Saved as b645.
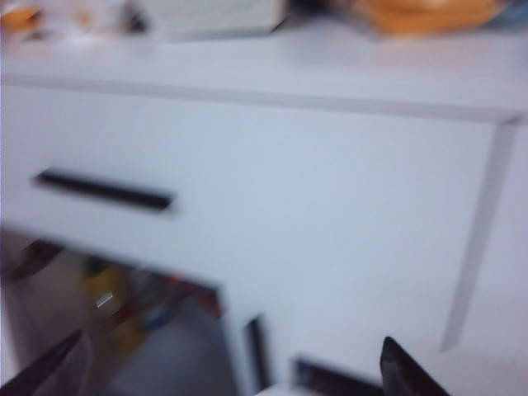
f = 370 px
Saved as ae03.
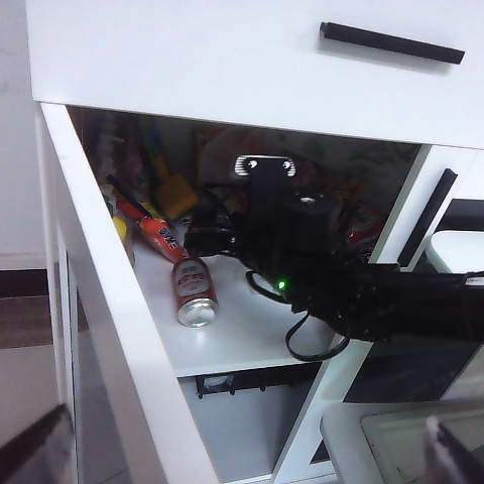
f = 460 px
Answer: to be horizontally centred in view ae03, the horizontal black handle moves left.
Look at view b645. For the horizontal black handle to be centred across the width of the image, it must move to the right.
